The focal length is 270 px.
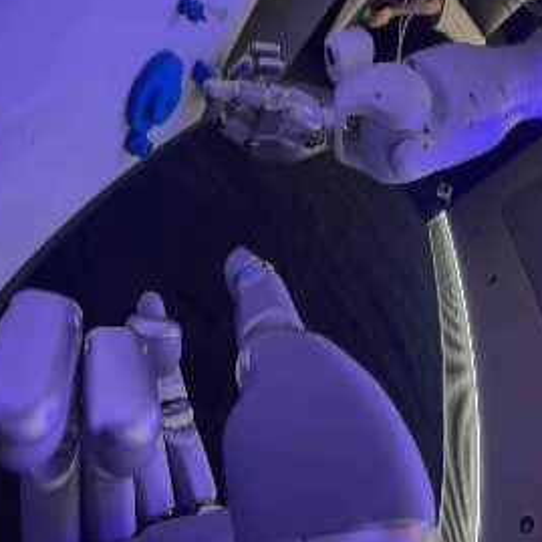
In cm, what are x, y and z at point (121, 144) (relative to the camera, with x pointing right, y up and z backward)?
(-12.5, 9.6, -21.3)

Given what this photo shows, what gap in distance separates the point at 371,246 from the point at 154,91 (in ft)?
4.609

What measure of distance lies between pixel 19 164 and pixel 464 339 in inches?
89.74

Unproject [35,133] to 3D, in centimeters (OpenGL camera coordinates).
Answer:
(-12.4, 7.1, -11.1)

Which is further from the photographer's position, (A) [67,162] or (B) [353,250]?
(B) [353,250]

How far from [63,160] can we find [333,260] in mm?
1073

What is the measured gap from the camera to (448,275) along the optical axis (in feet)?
6.967

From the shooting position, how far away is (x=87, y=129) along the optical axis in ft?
0.520

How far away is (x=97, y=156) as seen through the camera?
0.188m

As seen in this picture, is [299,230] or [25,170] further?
[299,230]

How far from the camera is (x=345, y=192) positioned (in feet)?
4.798

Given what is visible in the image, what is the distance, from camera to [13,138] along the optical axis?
0.314ft

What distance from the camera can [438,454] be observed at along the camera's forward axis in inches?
53.11

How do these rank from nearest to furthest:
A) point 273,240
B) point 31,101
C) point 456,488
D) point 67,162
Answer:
point 31,101
point 67,162
point 273,240
point 456,488

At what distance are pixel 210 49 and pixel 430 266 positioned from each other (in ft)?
7.849

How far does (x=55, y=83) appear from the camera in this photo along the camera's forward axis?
0.349 ft

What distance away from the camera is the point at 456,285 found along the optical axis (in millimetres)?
2006

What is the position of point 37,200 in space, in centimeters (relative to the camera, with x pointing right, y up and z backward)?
(-15.3, 4.9, -14.1)

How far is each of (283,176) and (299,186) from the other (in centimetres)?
9.3

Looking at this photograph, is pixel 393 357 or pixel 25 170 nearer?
pixel 25 170

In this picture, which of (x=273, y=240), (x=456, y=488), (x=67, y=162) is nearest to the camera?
(x=67, y=162)

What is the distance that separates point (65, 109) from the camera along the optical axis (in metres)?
0.126

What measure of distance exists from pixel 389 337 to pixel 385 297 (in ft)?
0.595
